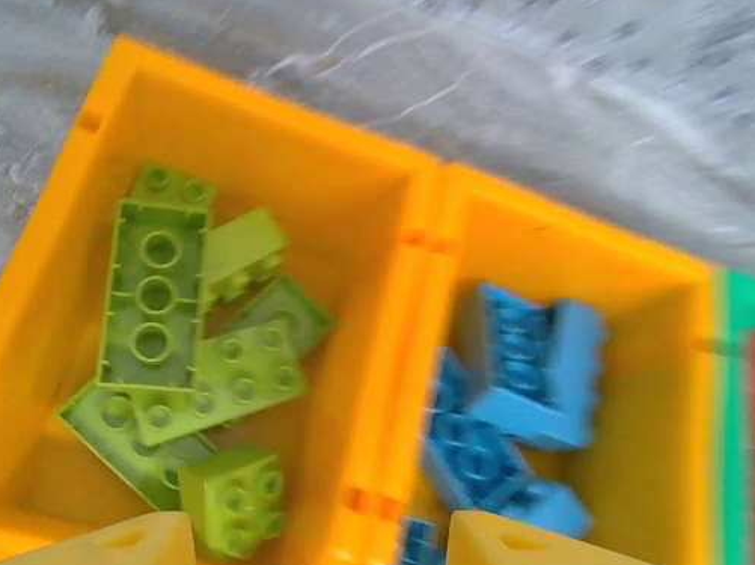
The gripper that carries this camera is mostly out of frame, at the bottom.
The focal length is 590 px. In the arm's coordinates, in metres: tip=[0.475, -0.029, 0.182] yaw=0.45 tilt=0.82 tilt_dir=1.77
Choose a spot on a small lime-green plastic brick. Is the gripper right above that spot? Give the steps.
Small lime-green plastic brick: pixel (232, 488)
Where the gripper would land: (231, 538)
Error right in the image ≈ -0.001 m
Error up in the image ≈ 0.016 m
Image right, in the arm's axes = (cos(yaw), sin(yaw)) = (cos(0.45), sin(0.45)) = (0.900, 0.435)
Image up, in the arm's axes = (-sin(yaw), cos(yaw)) = (-0.435, 0.900)
Move = error right * image right + error up * image up = -0.001 * (0.900, 0.435) + 0.016 * (-0.435, 0.900) = (-0.008, 0.014) m
Goal = tip + move = (0.475, -0.029) + (-0.008, 0.014) = (0.467, -0.015) m
Length of the move = sqrt((-0.008)^2 + 0.014^2) = 0.016 m
Lined up (within 0.02 m)? 0.016 < 0.02, so yes
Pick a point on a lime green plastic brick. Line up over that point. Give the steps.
Lime green plastic brick: pixel (98, 413)
Where the gripper would land: (231, 538)
Error right in the image ≈ -0.049 m
Error up in the image ≈ 0.044 m
Image right, in the arm's axes = (cos(yaw), sin(yaw)) = (cos(0.45), sin(0.45)) = (0.900, 0.435)
Image up, in the arm's axes = (-sin(yaw), cos(yaw)) = (-0.435, 0.900)
Move = error right * image right + error up * image up = -0.049 * (0.900, 0.435) + 0.044 * (-0.435, 0.900) = (-0.063, 0.018) m
Goal = tip + move = (0.475, -0.029) + (-0.063, 0.018) = (0.412, -0.011) m
Length of the move = sqrt((-0.063)^2 + 0.018^2) = 0.066 m
Lined up before moving (within 0.02 m)? 0.066 >= 0.02, so no
